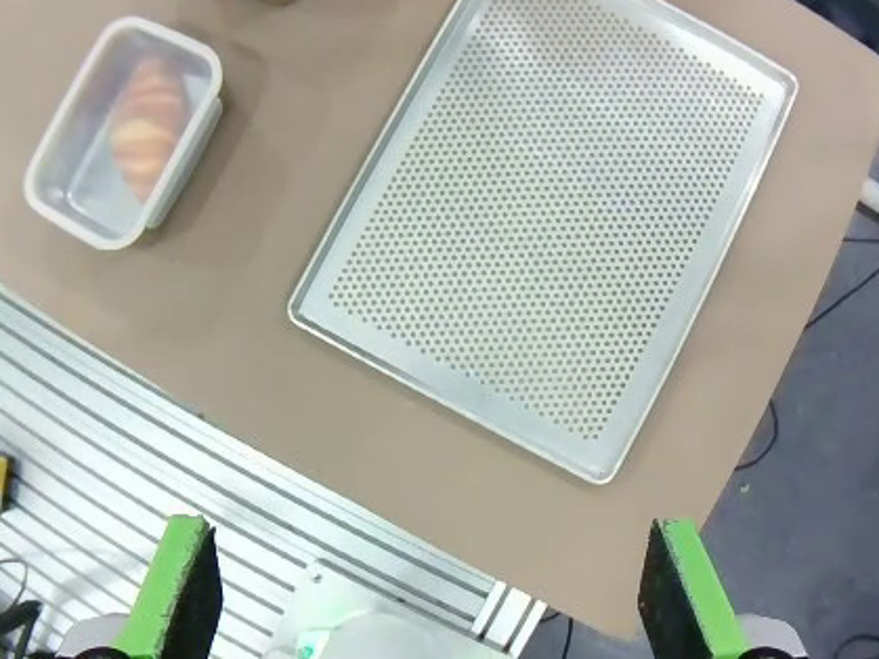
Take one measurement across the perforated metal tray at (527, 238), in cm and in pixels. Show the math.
True size ~ 30.6 cm
Opposite edges: (391, 117), (708, 285)
Size in pixels = sqrt((708 - 391)**2 + (285 - 117)**2) = 359 px
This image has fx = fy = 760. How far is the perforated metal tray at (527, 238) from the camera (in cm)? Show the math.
Distance from the camera = focal length * true size / size in pixels = 760 * 30.6 / 359 = 64.8 cm
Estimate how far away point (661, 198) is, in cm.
62.8
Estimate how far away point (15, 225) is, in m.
0.659
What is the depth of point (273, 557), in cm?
76.8
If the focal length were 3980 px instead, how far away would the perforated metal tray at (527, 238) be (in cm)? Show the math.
Distance from the camera = focal length * true size / size in pixels = 3980 * 30.6 / 359 = 339.2 cm
